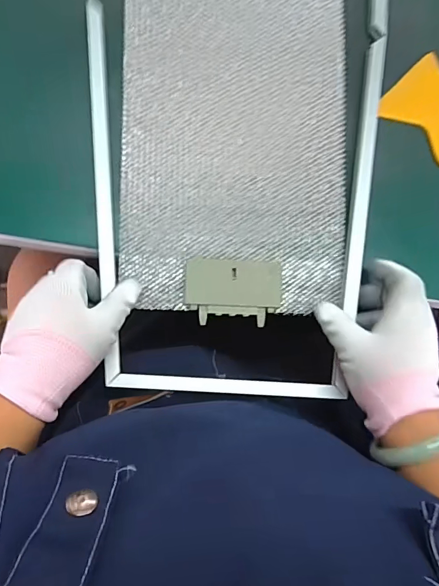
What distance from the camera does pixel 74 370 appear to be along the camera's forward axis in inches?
11.51

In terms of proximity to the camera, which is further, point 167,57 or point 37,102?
point 37,102

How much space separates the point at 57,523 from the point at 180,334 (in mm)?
322

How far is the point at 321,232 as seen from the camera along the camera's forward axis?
41.3cm

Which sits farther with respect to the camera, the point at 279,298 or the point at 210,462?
the point at 279,298

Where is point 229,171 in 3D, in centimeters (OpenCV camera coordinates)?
(0.6, -10.6, 41.2)

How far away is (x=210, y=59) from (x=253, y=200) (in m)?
0.138

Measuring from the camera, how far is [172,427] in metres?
0.247

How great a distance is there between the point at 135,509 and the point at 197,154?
320 mm

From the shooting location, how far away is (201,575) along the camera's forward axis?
16.4 centimetres

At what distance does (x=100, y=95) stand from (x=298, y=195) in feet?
0.643

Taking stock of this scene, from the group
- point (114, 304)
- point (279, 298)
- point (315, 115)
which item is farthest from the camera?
point (315, 115)

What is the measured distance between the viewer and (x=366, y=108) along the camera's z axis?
43.9 cm

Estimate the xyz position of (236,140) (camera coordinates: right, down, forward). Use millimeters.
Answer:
(12, -134, 421)

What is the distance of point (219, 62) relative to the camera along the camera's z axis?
43.7 cm

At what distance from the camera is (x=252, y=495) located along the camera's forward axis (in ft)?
0.684

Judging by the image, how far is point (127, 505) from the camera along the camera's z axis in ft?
0.579

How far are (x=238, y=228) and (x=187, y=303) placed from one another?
0.084 meters

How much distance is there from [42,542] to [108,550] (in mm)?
27

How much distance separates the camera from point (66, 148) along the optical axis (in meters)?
0.562

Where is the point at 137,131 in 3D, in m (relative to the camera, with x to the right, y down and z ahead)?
(-0.075, -0.139, 0.398)

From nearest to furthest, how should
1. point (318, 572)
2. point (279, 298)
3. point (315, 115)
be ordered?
point (318, 572)
point (279, 298)
point (315, 115)

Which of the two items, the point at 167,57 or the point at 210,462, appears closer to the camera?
the point at 210,462
